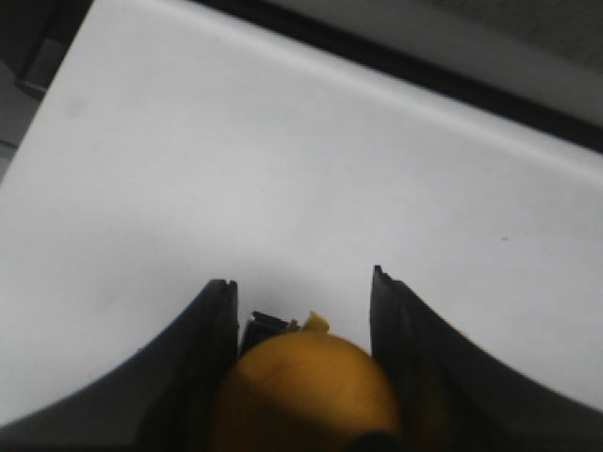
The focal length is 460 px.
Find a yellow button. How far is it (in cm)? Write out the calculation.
Pixel: (306, 390)
Edges: (219, 391), (393, 391)
Apparent span = 393 - 219 = 174 px
Physical span: about 3.7 cm
Distance = focal length * physical span / apparent span = 460 * 3.7 / 174 = 9.8 cm
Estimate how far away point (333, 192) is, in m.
0.229
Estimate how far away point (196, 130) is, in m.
0.230
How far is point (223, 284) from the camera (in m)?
0.117
